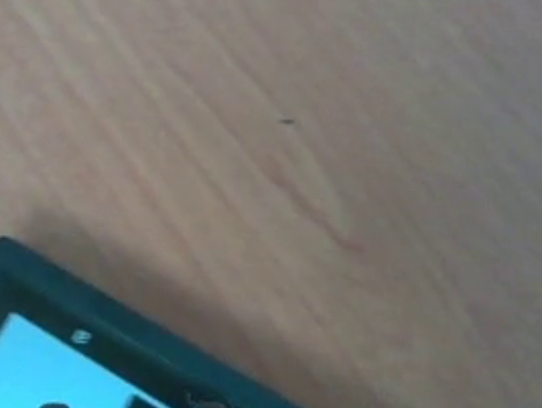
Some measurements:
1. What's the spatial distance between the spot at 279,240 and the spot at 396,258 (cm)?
2.8cm.
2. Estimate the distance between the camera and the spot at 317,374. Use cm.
19.2cm.
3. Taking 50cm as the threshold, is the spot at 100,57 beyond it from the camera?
Nope.
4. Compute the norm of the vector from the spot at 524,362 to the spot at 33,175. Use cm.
12.6cm.
